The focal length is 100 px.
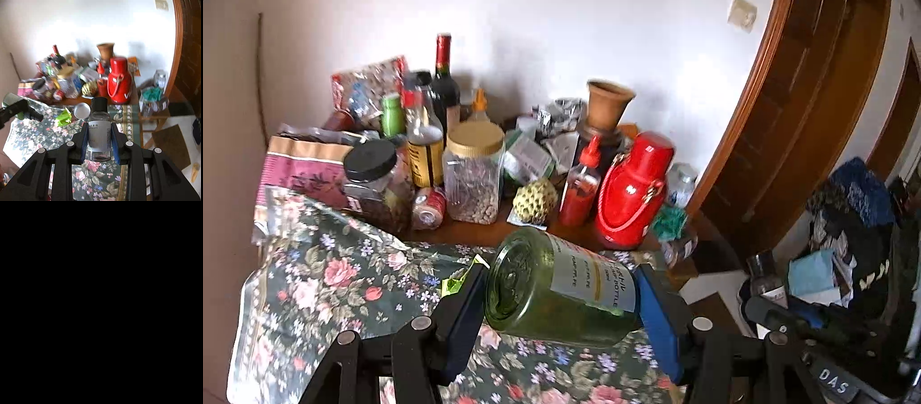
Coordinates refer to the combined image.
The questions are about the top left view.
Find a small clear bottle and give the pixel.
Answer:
[99, 133]

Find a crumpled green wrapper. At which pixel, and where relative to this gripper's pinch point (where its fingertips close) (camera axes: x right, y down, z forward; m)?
[64, 118], offset (-0.159, 0.040, 0.265)

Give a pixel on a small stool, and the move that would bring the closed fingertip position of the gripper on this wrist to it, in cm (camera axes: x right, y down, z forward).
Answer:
(155, 118), offset (42.1, 9.6, 50.8)

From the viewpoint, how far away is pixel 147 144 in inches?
26.19

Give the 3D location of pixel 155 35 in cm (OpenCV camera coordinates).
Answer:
(35.7, -41.9, 43.1)

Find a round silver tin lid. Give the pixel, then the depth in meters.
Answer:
(82, 110), 0.406 meters

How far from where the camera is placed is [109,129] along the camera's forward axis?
0.343 ft

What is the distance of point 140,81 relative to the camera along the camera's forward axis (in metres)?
0.718

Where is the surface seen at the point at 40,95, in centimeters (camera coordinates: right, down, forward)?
(-33.4, -2.8, 45.7)

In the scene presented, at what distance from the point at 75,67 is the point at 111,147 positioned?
54.9 cm

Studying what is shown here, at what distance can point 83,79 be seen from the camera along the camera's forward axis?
1.743ft

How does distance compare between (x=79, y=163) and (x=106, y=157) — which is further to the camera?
(x=106, y=157)

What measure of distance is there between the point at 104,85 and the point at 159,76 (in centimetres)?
44.7

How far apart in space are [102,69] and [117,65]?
3.80 inches

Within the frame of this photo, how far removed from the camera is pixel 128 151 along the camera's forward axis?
71mm

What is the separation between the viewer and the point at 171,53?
0.483 meters

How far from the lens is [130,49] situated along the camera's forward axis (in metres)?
0.550

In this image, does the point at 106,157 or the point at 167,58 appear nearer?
the point at 106,157

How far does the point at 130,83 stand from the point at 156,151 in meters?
0.315

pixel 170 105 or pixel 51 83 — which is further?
pixel 170 105

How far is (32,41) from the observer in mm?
538
